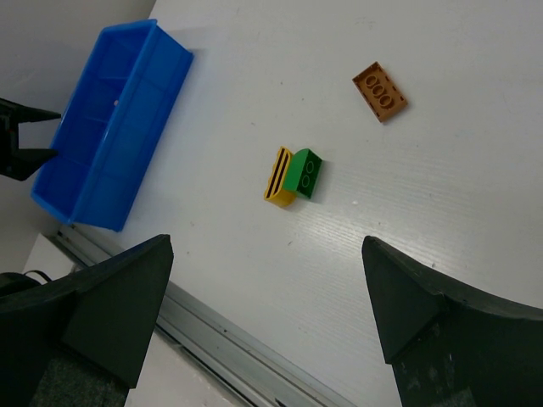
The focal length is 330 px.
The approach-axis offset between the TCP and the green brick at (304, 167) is 6.6 in.
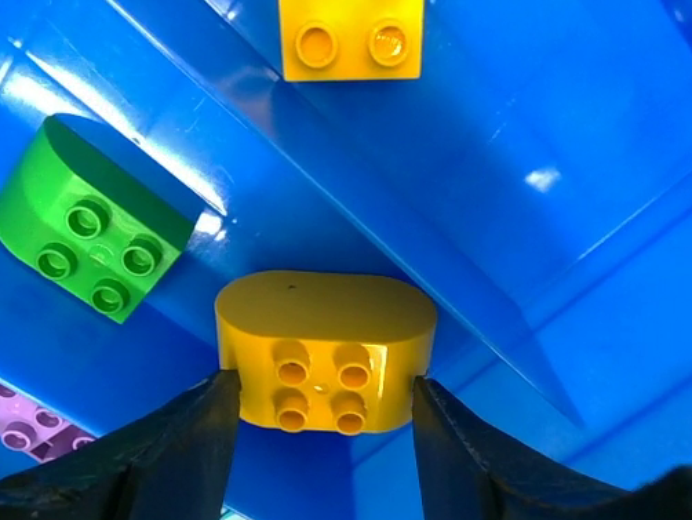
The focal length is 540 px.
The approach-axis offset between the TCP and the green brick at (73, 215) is 1.0 in.
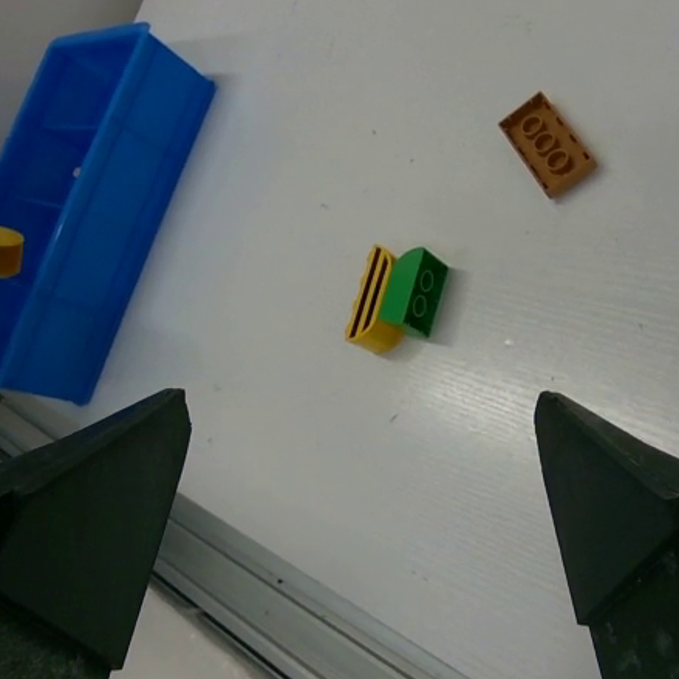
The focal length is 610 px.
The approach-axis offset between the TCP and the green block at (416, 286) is 6.5 in.
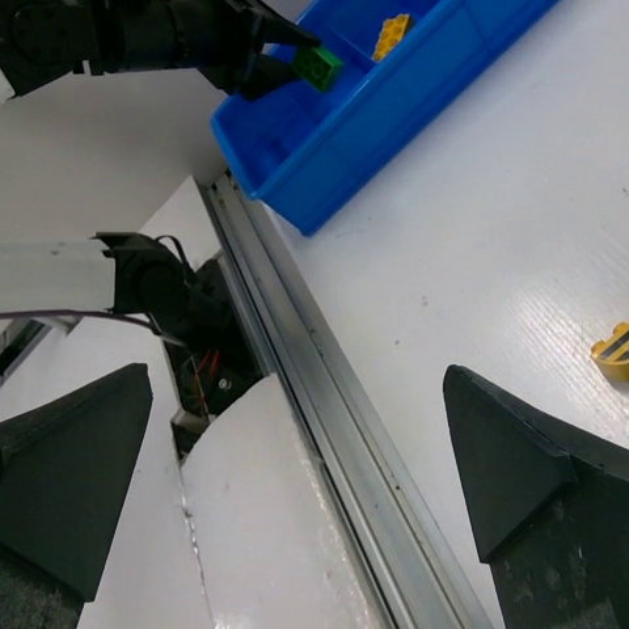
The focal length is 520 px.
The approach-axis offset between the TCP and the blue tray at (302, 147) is 13.1 in.
